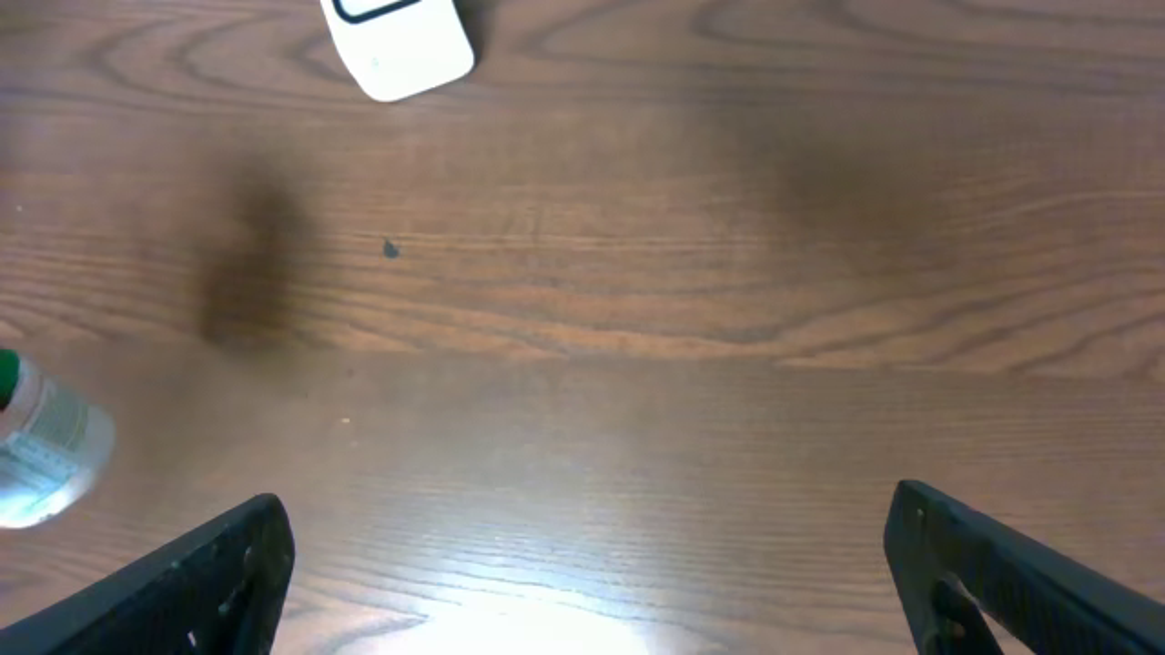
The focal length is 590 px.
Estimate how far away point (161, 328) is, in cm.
46.0
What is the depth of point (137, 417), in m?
0.449
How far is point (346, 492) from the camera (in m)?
0.416
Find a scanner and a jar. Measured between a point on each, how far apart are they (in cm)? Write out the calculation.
Scanner: pixel (403, 42), depth ≈ 41.5 cm
Jar: pixel (37, 446), depth ≈ 27.0 cm
Offset in the image plane ≈ 28.5 cm
Depth offset = 41.5 - 27.0 = 14.5 cm
Straight-line distance = √(offset in the image plane² + depth offset²) = √(28.5² + 14.5²) = 32.0 cm
